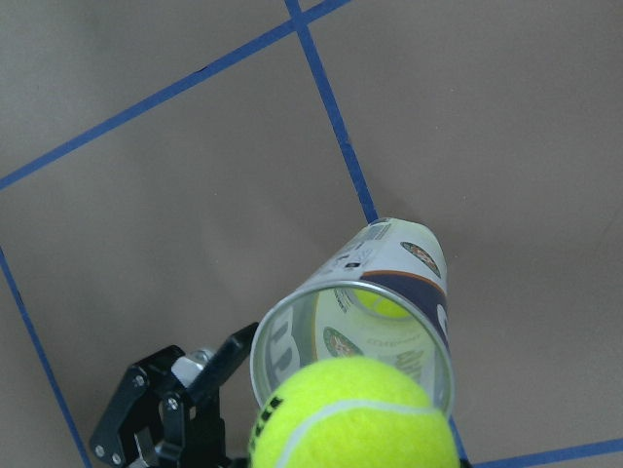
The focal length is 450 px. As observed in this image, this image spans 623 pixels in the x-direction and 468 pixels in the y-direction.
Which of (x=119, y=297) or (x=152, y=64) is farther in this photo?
(x=119, y=297)

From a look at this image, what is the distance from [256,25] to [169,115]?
112mm

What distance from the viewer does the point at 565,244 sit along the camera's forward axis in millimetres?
334

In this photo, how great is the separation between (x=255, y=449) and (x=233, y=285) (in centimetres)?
28.9

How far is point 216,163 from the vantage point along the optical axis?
40.3 cm

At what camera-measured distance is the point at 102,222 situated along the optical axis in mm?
448

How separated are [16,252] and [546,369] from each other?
53.0 centimetres

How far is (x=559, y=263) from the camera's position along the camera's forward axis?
0.337m

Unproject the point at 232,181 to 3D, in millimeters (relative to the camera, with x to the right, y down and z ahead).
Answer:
(-71, -45, 402)

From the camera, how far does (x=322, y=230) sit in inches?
15.18

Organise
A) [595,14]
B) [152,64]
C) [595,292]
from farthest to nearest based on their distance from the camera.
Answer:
[152,64] → [595,292] → [595,14]

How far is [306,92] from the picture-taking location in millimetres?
370

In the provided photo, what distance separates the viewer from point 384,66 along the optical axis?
13.78 inches

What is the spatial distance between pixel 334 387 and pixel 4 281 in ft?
1.651

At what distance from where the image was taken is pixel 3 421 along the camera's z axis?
535mm

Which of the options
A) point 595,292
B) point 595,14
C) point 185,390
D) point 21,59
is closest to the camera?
point 185,390

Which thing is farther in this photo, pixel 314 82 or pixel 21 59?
pixel 21 59

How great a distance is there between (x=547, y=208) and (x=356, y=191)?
144 millimetres

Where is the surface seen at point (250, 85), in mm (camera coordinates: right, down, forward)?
(-52, -125, 383)

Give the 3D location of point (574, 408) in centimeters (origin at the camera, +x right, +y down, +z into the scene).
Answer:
(20.6, 13.7, 35.0)

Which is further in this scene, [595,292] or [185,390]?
[595,292]

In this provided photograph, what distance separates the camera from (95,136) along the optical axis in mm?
434

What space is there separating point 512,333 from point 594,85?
0.629 ft
